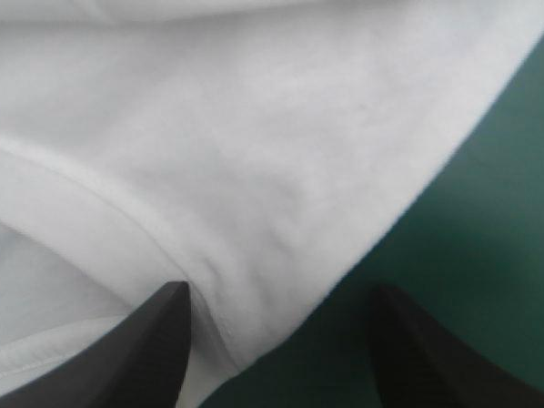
**In your own frame, how far and which ways do you need to move to touch the T-shirt at pixel x=260, y=137? (Unit: centimetres)**
1 left, 5 up, 1 forward

